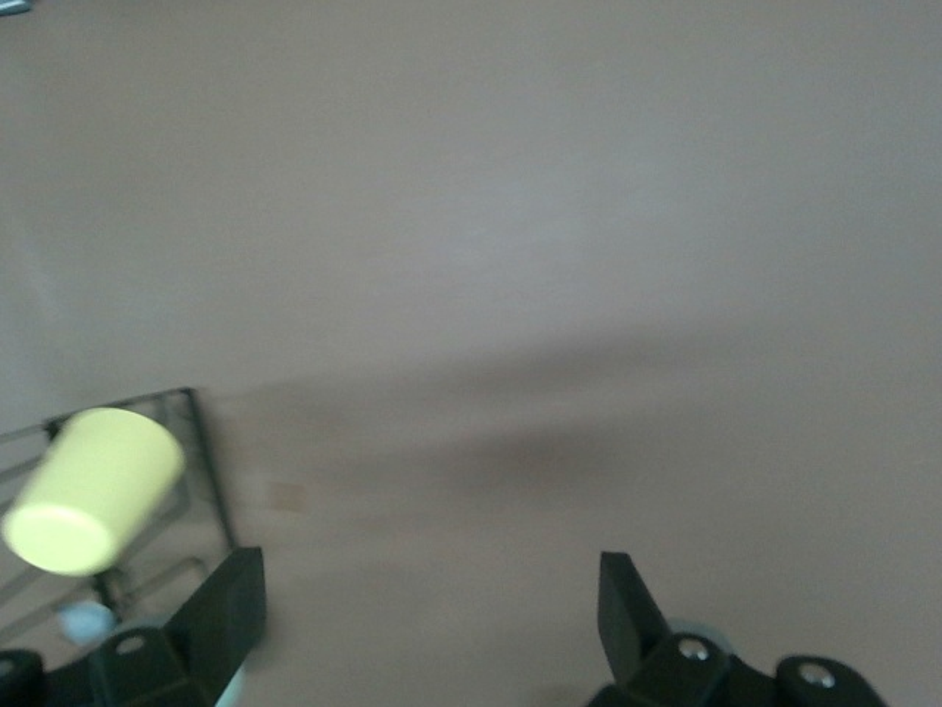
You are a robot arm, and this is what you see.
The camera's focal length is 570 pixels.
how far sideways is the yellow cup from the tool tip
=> 0.194 m to the left
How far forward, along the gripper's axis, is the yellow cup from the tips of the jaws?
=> 0.139 m
